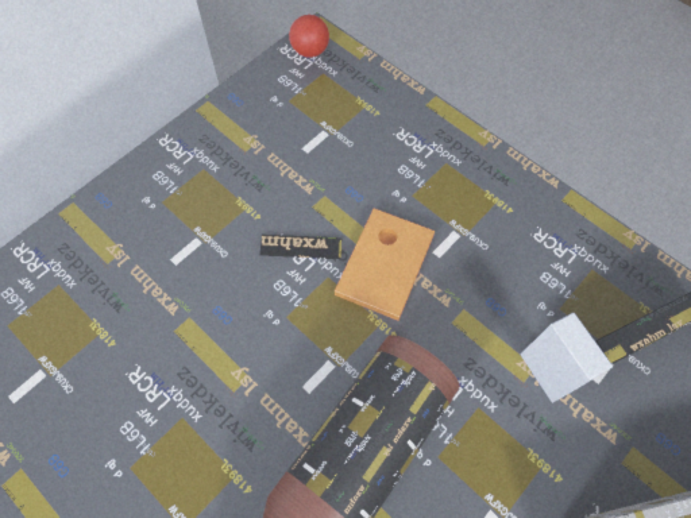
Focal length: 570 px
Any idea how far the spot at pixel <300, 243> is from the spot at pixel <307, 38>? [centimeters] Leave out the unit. 20.9
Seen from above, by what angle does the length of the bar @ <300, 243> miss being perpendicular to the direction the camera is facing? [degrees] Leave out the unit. 3
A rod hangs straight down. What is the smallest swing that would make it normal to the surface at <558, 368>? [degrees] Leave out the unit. 90
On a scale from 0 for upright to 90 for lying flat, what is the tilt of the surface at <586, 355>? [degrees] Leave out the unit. 90
